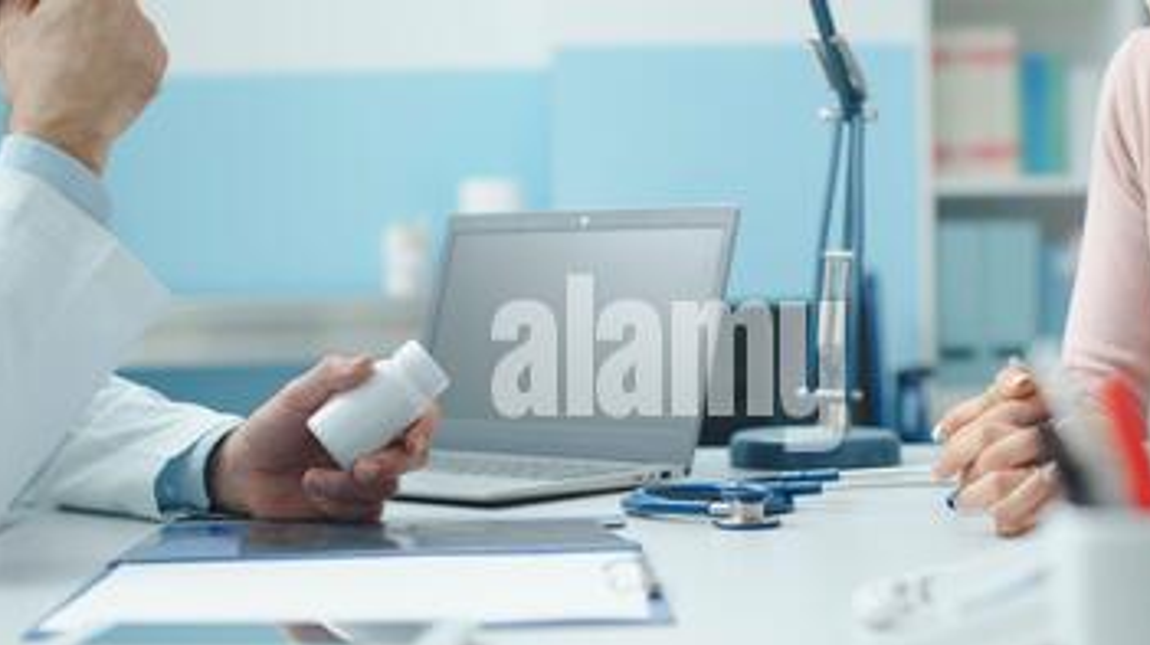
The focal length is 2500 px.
Estimate how far from the lens the spot at [139, 293] is. Measure in metres. Answer: About 1.49 meters.
Could you estimate how much farther the laptop at pixel [555, 391] is from the camera than the white pill bottle at pixel [381, 407]? Measure in metres. Answer: About 0.33 meters.
Depth check: which is nearer the camera, the spot at [571, 240] or the stethoscope? Answer: The stethoscope.
is the spot at [571, 286] nearer to camera compared to the clipboard at pixel [375, 574]
Yes or no? Answer: No.
what is distance of the spot at [830, 443] to the camera
Measure in metres. Answer: About 1.92 meters.
Let me check the distance from the white pill bottle at pixel [381, 407] to the stethoscope at pixel [758, 496]. Measure in metres. Answer: About 0.25 meters.
